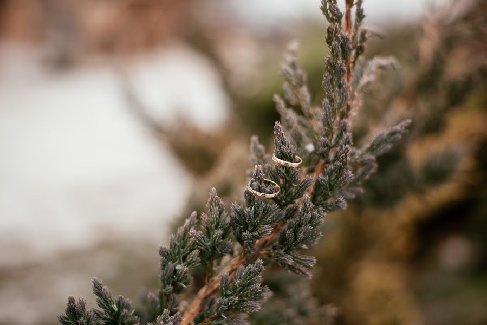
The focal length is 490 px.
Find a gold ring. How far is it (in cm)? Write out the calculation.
Location: (265, 194)
Opposite edges: (248, 190), (280, 190)
Size in the image = 280 - 248 = 32 px
Real size ≈ 2.0 cm
Depth = focal length · real size / size in the image = 490 · 2.0 / 32 = 30.6 cm
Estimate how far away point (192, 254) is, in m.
0.338
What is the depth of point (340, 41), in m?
0.331
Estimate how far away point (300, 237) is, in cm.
31.9
